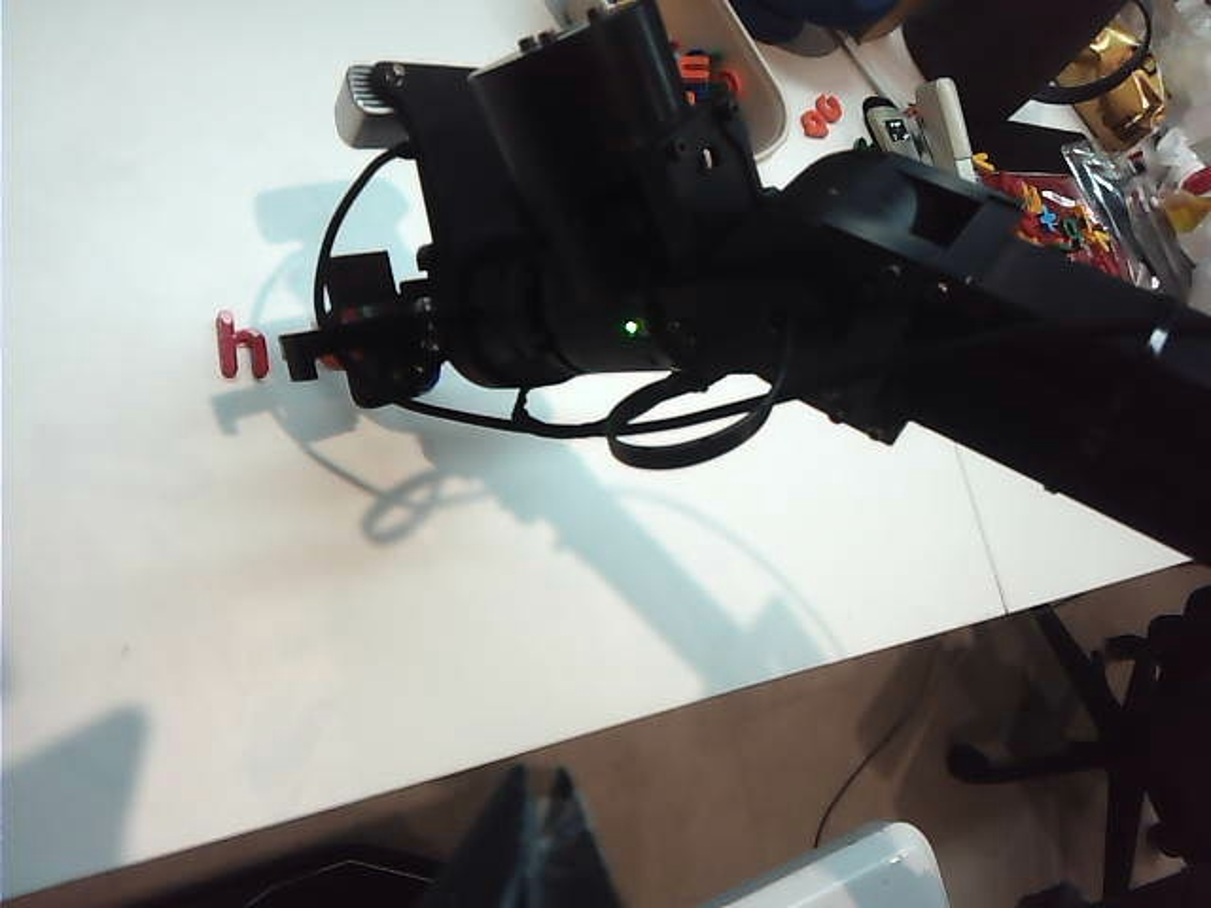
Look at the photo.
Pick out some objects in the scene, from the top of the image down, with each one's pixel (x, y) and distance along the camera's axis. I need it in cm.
1. gold foil bag: [1121, 118], 93.8 cm
2. beige plastic bin: [761, 146], 59.8 cm
3. clear plastic bag: [1124, 199], 92.9 cm
4. red letter h: [229, 341], 41.1 cm
5. black office chair: [1155, 742], 151.7 cm

